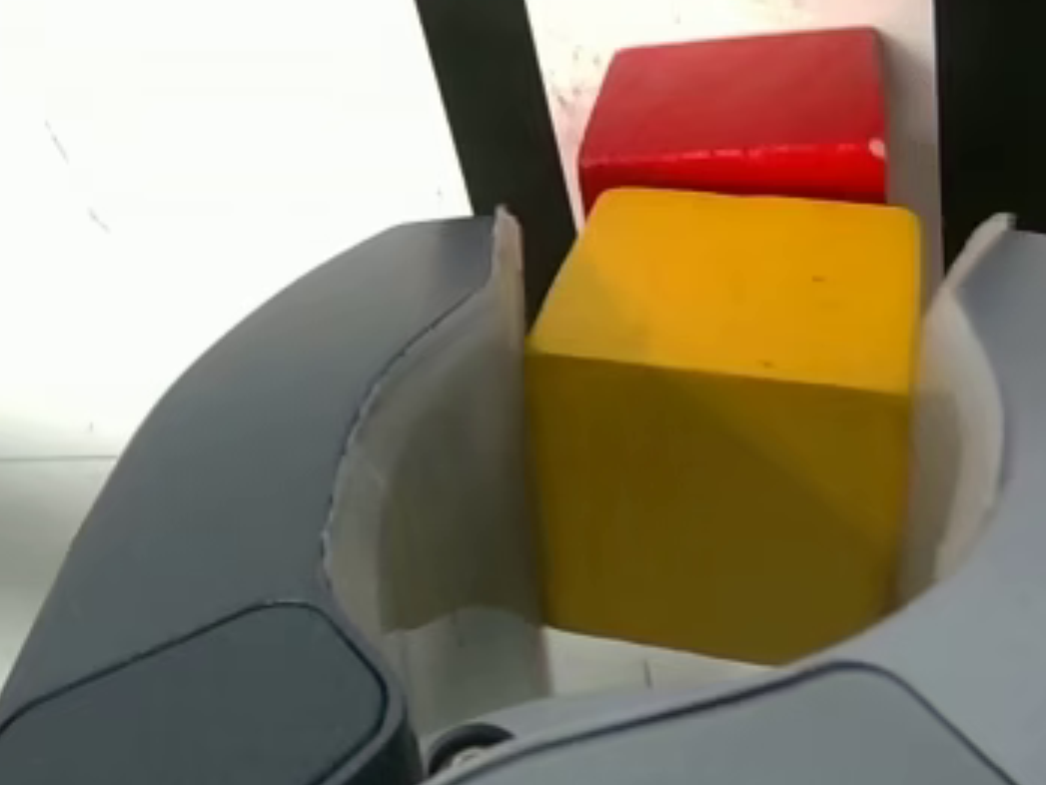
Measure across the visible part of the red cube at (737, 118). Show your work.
Actual size ≈ 4.1 cm
Edge pixels: (586, 123), (892, 114)
Size in the image = sqrt((892 - 586)^2 + (123 - 114)^2) = 306 px
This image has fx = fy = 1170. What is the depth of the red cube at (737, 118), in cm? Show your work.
Depth = focal length * actual size / size in the image = 1170 * 4.1 / 306 = 15.7 cm
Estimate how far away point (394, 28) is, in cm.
19.4
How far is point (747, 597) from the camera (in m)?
0.127
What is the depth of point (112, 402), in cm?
25.9
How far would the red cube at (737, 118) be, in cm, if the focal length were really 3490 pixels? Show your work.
Depth = focal length * actual size / size in the image = 3490 * 4.1 / 306 = 46.8 cm
